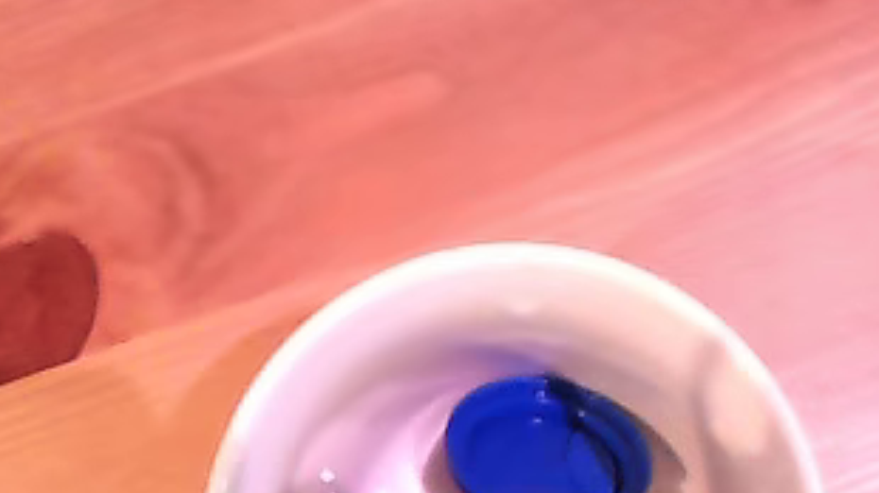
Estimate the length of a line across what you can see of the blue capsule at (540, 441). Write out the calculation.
Actual size ~ 3.8 cm
Edges: (443, 436), (650, 448)
Size in pixels = sqrt((650 - 443)**2 + (448 - 436)**2) = 207 px
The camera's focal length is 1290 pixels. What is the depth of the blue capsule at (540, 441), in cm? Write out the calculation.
Depth = focal length * actual size / size in pixels = 1290 * 3.8 / 207 = 23.7 cm
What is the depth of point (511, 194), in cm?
25.8
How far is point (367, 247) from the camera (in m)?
0.26
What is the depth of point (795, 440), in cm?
16.9
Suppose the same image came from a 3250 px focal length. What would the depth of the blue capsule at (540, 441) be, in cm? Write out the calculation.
Depth = focal length * actual size / size in pixels = 3250 * 3.8 / 207 = 59.7 cm
